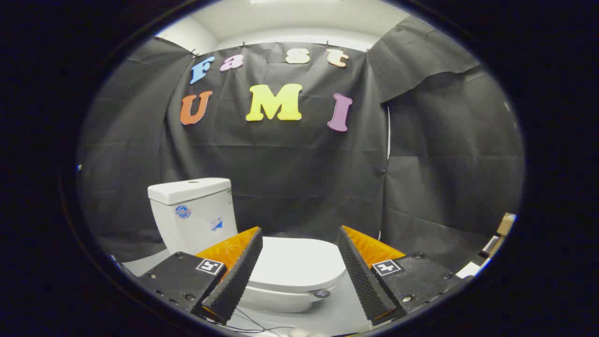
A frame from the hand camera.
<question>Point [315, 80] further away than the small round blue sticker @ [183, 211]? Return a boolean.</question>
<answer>true</answer>
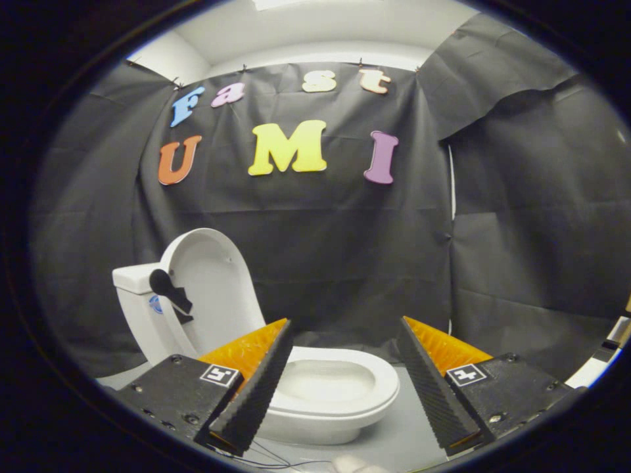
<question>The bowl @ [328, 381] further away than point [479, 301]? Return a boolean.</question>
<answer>false</answer>
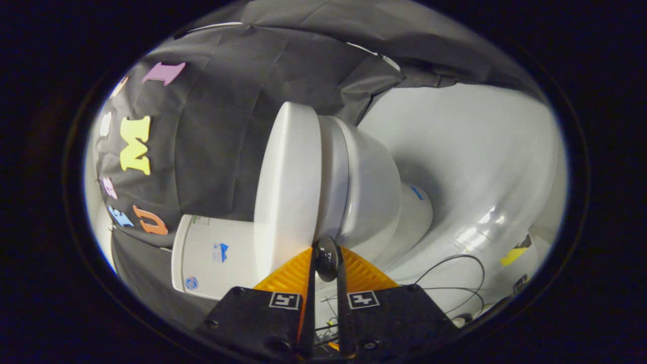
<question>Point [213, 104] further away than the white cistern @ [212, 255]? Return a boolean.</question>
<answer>true</answer>
